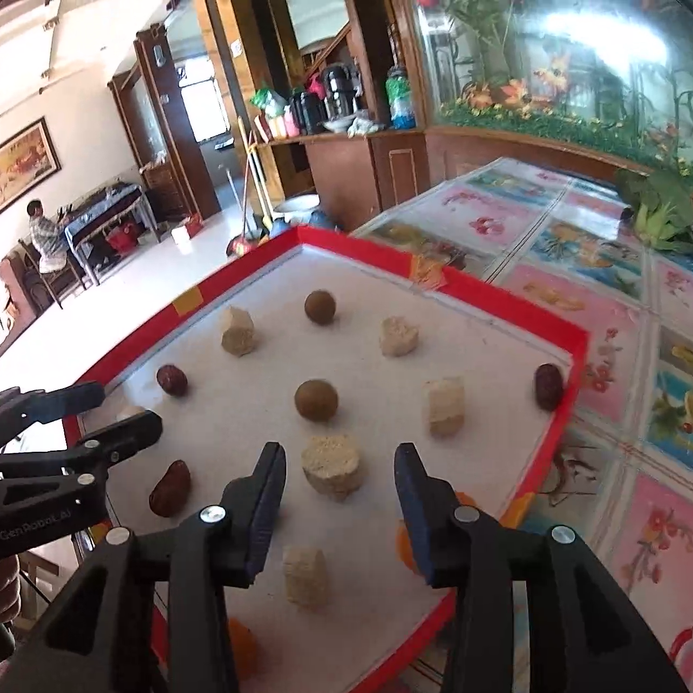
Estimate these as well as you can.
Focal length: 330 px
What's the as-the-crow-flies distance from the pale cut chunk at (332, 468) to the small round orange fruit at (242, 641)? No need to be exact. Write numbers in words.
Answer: Eight centimetres.
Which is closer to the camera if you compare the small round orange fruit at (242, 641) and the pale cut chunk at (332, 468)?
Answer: The small round orange fruit.
